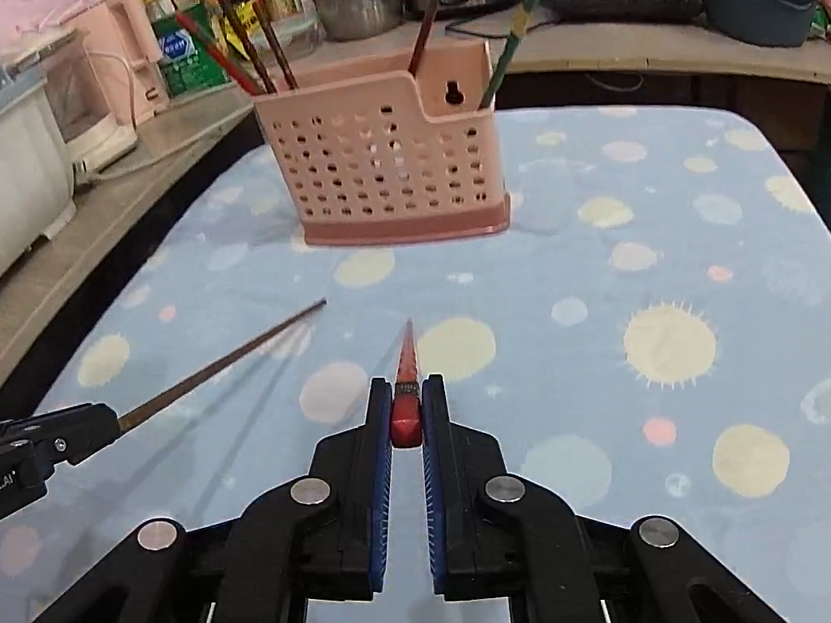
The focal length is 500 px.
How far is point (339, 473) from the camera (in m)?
0.08
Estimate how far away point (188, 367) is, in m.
0.35
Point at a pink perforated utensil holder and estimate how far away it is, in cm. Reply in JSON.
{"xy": [386, 155], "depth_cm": 36.9}
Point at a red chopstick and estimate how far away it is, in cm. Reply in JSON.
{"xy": [216, 54], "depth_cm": 33.2}
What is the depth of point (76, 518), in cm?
25.9
